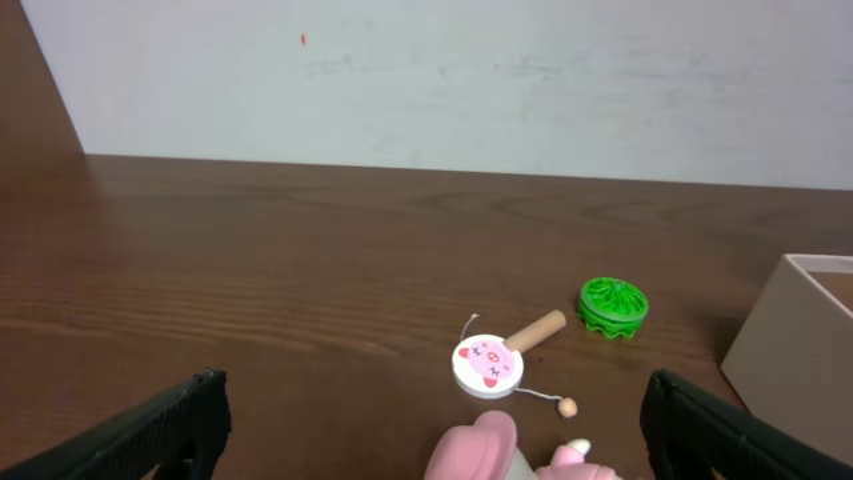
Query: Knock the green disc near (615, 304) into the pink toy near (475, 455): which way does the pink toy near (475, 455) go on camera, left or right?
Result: left
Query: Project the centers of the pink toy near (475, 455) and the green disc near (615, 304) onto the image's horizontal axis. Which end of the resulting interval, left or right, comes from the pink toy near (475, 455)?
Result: left
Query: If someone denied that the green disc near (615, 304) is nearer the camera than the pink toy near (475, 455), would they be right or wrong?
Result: right
